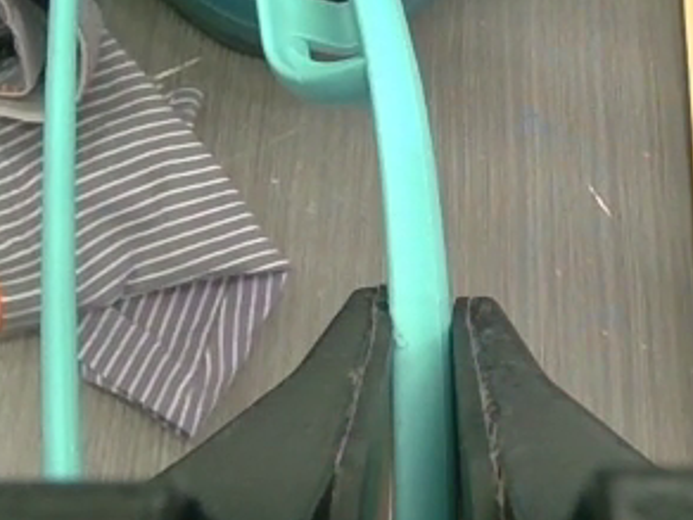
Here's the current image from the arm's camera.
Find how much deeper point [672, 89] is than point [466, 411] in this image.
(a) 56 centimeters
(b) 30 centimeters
a
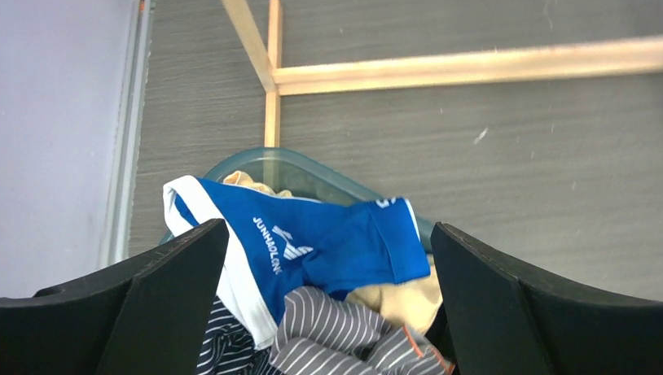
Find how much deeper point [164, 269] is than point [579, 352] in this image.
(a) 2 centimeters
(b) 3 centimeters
b
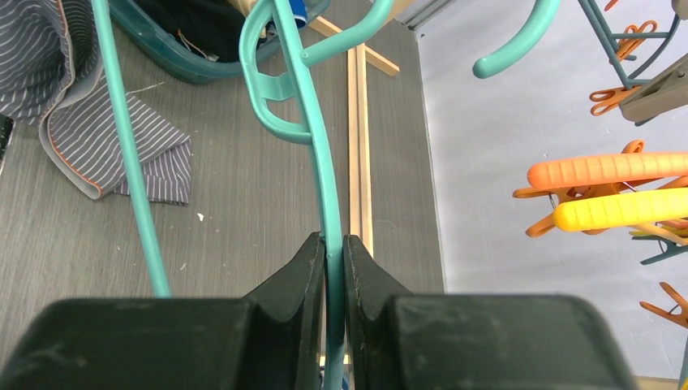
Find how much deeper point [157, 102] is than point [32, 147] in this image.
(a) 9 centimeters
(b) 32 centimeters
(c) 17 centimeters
a
